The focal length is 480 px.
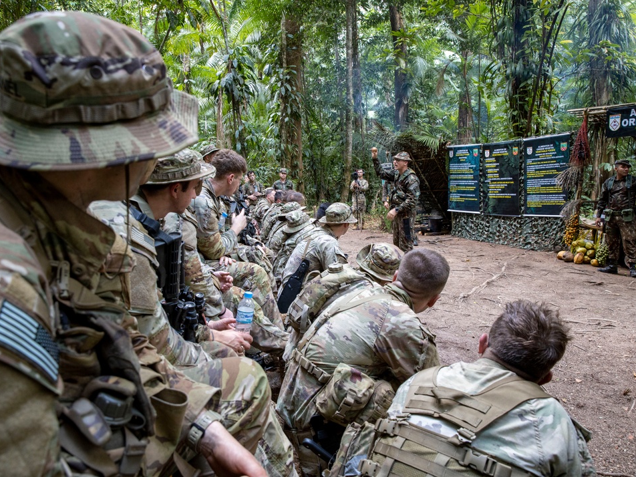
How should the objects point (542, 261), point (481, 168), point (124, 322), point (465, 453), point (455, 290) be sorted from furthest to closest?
point (481, 168)
point (542, 261)
point (455, 290)
point (465, 453)
point (124, 322)

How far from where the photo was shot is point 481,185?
37.9 ft

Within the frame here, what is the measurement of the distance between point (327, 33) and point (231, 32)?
10.6 ft

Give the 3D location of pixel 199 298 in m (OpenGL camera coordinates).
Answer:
(-0.65, -0.33, -2.59)

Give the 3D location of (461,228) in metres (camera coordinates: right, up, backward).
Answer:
(3.72, 0.25, -12.34)

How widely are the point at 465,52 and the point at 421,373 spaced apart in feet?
64.6

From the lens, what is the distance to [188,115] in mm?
1245

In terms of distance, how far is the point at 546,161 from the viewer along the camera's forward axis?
9801 millimetres

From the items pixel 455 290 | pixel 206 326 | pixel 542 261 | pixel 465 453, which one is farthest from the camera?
pixel 542 261

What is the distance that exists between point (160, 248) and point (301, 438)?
1.38m

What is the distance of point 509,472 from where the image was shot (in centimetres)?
159

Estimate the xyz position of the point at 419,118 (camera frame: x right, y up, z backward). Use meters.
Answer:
(4.27, 5.06, -20.11)

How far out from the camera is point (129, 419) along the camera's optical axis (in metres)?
1.03

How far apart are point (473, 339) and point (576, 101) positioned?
49.6 feet

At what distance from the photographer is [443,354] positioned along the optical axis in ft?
16.1

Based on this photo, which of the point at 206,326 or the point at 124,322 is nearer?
the point at 124,322

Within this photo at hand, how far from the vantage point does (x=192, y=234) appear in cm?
329

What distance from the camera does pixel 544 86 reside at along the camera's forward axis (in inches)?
415

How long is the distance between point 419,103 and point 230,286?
59.6 feet

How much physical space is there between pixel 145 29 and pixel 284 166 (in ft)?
32.0

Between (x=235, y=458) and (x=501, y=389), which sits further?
(x=501, y=389)

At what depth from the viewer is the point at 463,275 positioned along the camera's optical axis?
27.5 ft

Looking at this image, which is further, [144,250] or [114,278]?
[144,250]
